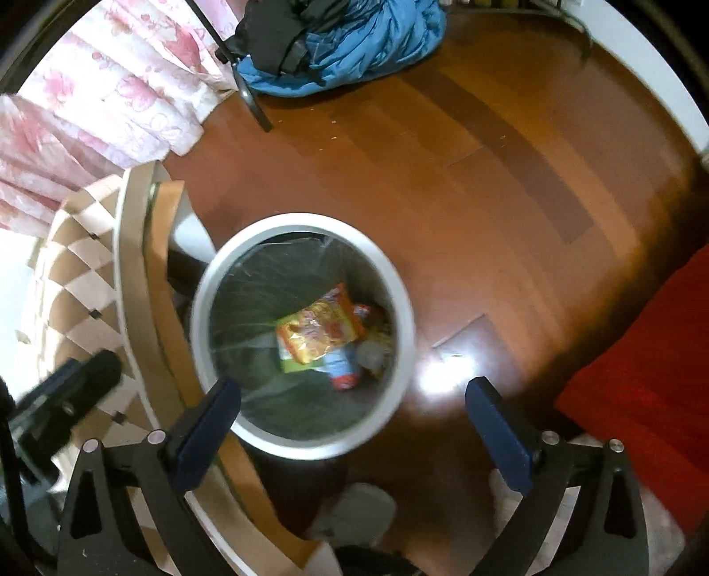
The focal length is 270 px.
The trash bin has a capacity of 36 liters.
Operator: Could you tell me how far apart the spot at pixel [494, 134] and the point seen at [344, 370] really are (centimetres)? Tell me briefly.
Robot: Approximately 61.7 centimeters.
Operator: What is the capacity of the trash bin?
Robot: 36 liters
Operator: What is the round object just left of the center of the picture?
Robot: It is a trash bin with a white rim and a liner inside.
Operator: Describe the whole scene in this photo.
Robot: The camera looks down past two dark gripper fingers at a round, white-rimmed trash bin with a liner and some colorful litter inside. The bin stands on a glossy brown wooden floor beside furniture with a tan and cream diamond pattern. Pink floral fabric and a blue bundle are at the top, and red fabric is at the right edge.
Operator: how far is it the spot at pixel [313, 386] to the spot at pixel [391, 170]
(Unit: centimetres) Tell me briefly.
Robot: Approximately 46.2 centimeters.
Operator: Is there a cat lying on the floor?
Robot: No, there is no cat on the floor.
